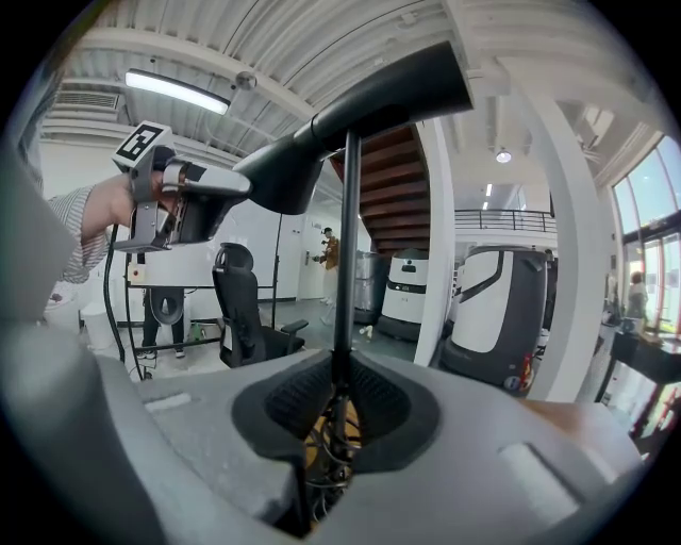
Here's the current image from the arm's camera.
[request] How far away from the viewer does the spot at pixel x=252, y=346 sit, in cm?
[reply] Roughly 88.4 cm.
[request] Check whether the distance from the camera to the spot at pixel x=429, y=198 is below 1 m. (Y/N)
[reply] N
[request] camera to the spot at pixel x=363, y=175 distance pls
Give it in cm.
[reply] Looks like 218.8 cm.
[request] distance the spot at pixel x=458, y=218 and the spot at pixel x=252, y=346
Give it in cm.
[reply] I'd say 764.3 cm.
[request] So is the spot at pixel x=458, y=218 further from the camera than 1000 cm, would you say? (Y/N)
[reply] N
